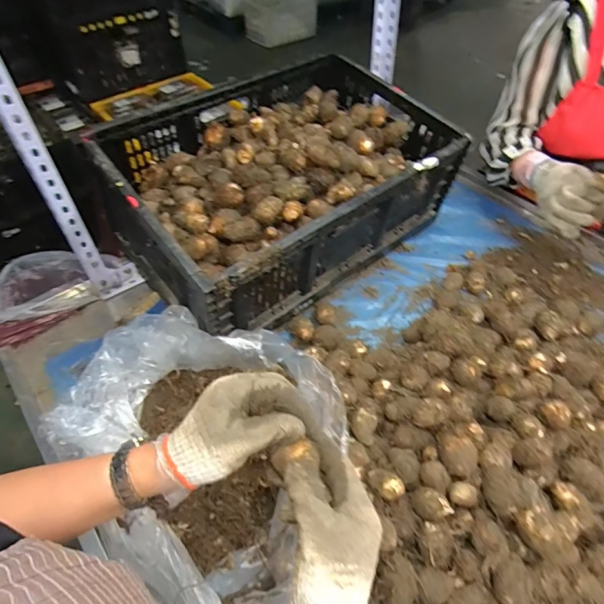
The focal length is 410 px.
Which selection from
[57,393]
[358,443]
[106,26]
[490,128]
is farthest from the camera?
[106,26]

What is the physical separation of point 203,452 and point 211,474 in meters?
0.022

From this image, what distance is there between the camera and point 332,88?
936 millimetres

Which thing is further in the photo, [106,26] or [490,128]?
[106,26]

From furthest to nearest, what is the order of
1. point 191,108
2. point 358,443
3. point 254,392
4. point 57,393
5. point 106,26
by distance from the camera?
point 106,26, point 191,108, point 57,393, point 358,443, point 254,392

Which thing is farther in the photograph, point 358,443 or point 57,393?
point 57,393

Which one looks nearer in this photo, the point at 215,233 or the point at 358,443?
the point at 358,443

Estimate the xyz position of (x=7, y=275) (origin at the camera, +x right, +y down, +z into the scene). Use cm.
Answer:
(-67.6, -6.0, 95.2)

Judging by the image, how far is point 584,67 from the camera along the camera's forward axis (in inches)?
29.55

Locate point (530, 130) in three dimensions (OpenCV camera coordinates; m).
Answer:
(0.471, -0.354, 0.854)

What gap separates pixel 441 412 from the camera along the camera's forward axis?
55.6cm

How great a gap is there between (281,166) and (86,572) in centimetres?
67.2

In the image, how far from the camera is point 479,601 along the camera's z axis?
440mm

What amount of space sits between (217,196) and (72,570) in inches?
21.84

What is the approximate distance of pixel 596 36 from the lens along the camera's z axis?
71.8 cm

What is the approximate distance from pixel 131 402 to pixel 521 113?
92.0cm

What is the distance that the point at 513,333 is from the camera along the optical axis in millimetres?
695

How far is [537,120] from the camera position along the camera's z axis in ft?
2.765

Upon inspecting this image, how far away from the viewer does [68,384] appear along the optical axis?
2.170ft

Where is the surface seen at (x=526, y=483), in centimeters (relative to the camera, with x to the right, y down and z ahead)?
(25.8, 20.9, 47.8)

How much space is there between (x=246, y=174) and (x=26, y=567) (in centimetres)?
60.4

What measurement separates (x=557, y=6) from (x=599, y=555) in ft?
2.845

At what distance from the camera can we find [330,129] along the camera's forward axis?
85.8cm
